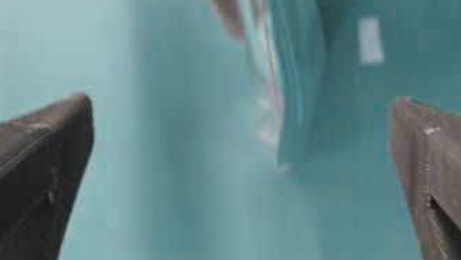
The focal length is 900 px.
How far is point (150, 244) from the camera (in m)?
0.36
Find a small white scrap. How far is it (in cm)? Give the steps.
Position in the image: (368, 25)
Endpoints: (370, 17), (373, 64)
Apparent size = √((373 − 370)² + (64 − 17)²) = 47 px
Actual size ≈ 2.0 cm
Distance = focal length × actual size / apparent size = 900 × 2.0 / 47 = 38.3 cm
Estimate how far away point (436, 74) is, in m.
0.37
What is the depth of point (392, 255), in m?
0.36
